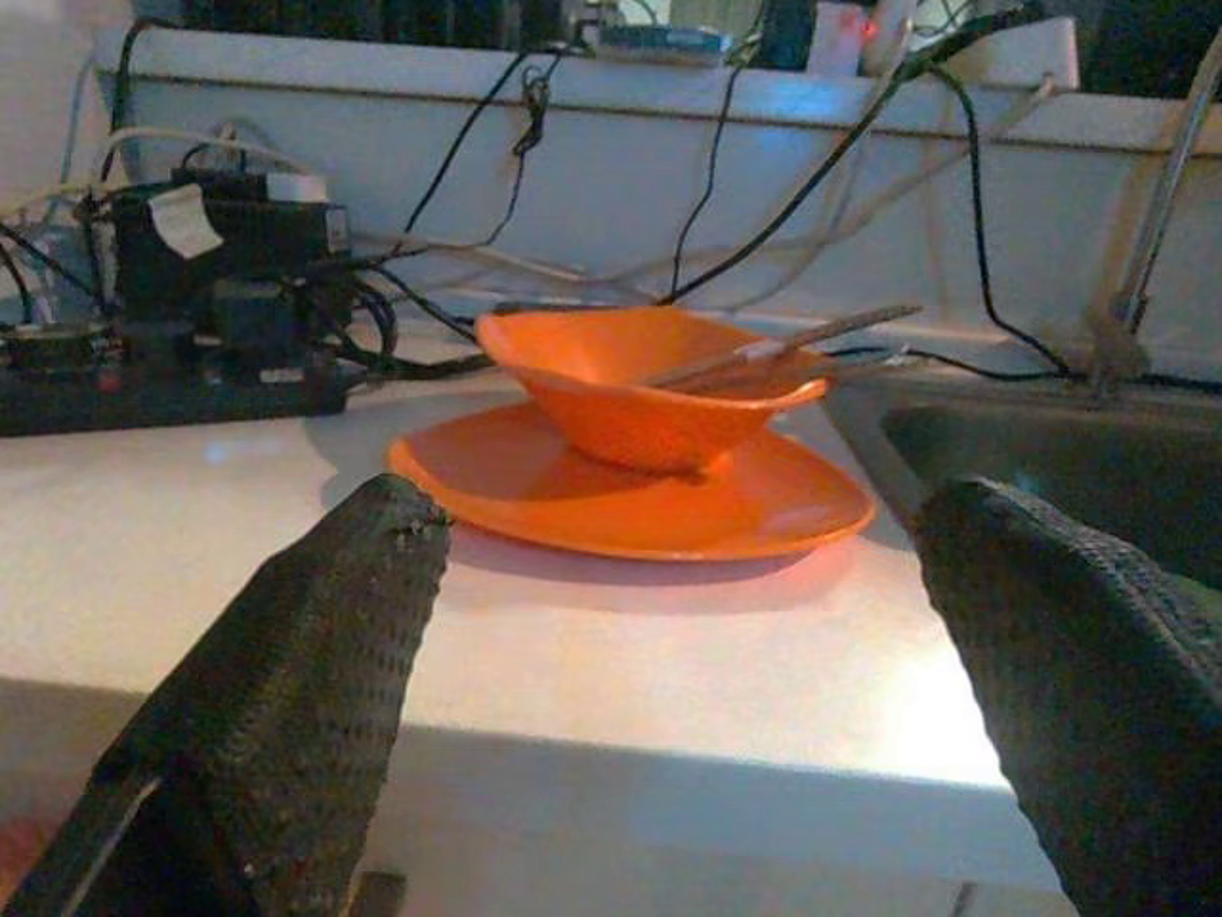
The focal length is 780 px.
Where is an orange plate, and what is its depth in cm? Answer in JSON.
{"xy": [655, 516], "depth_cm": 37.5}
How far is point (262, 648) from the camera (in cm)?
6.5
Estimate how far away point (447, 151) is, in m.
0.674
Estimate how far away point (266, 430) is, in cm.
46.3
